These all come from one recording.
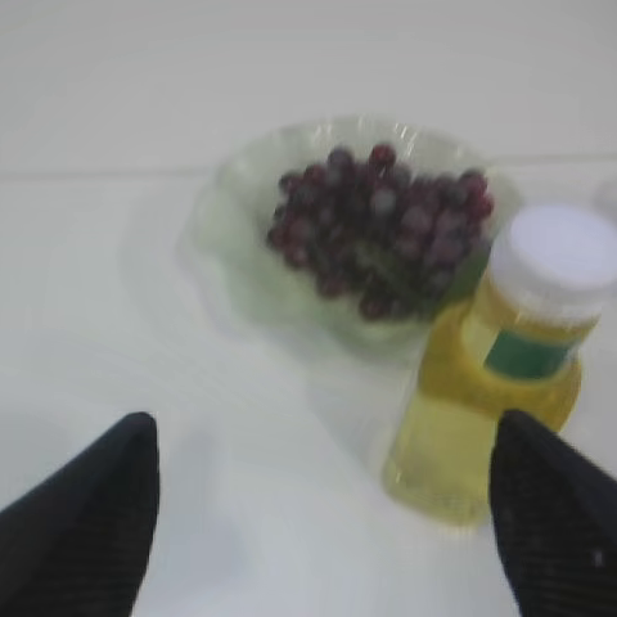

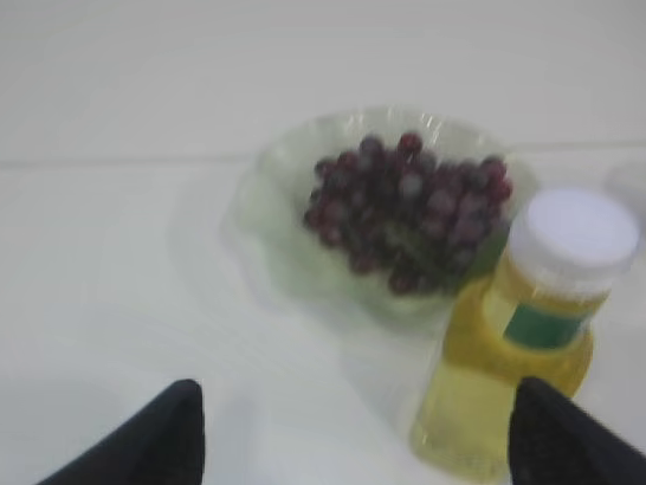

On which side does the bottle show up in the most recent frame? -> right
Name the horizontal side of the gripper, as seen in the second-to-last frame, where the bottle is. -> right
